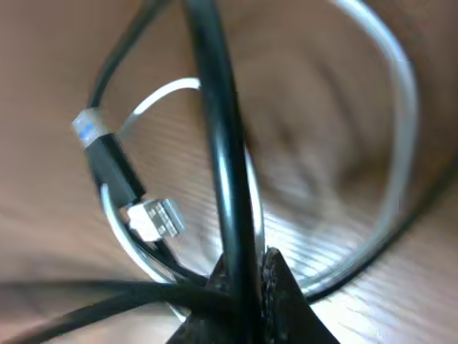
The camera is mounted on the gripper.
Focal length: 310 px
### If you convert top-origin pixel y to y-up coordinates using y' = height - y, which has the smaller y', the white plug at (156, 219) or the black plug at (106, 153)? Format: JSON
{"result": "the white plug"}

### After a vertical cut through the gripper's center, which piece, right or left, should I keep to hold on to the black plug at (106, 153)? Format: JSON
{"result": "left"}

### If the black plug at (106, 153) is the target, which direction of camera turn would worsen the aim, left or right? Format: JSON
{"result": "right"}

